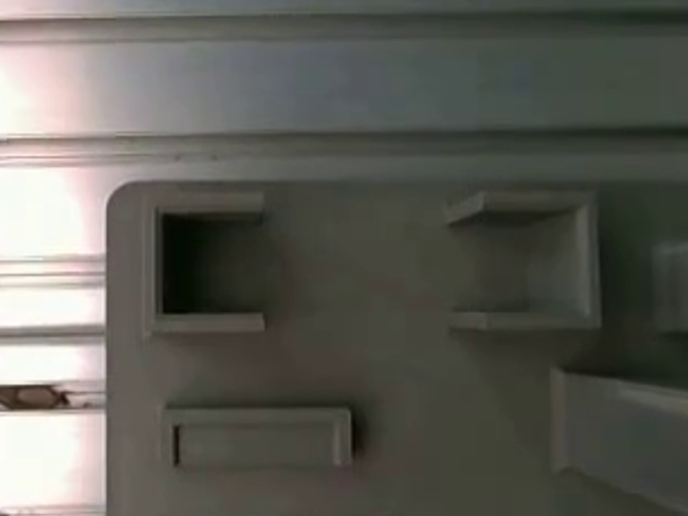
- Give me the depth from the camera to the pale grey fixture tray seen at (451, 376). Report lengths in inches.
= 11
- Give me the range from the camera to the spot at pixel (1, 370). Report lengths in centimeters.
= 28
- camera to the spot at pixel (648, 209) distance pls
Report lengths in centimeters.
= 31
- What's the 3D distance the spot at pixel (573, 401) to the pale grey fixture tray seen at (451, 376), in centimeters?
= 4
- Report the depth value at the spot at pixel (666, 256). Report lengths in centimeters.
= 30
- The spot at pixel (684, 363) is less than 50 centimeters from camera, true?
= Yes
